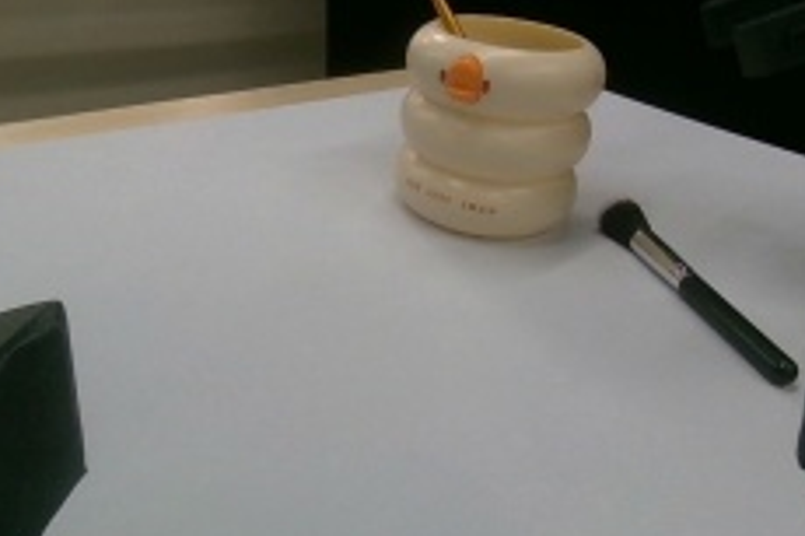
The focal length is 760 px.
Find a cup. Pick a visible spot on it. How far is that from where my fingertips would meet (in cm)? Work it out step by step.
Where the fingertips would meet: at (429, 328), depth ≈ 11.4 cm
Cup: at (509, 78), depth ≈ 35.6 cm
Ahead = object depth - fingertip depth = 35.6 - 11.4 = 24.2 cm
Right of the fingertips ≈ 5.8 cm
Down from the fingertips ≈ -10.1 cm
Total distance = sqrt(ahead^2 + right^2 + down^2) = sqrt(24.2^2 + 5.8^2 + (-10.1)^2) = 26.9 cm
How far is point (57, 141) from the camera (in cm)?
47.0
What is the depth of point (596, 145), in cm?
55.2
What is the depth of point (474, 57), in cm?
35.8
